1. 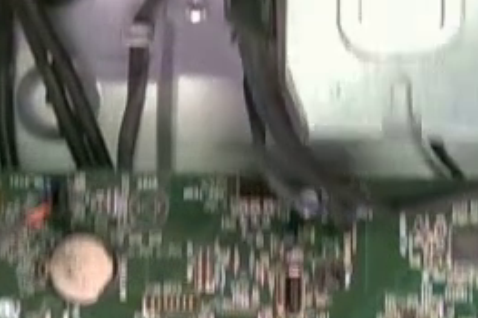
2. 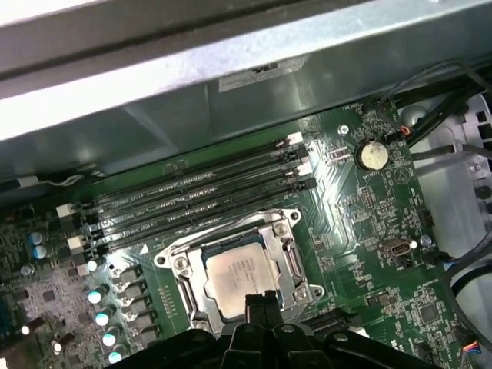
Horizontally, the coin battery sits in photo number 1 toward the left.
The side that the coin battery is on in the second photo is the right.
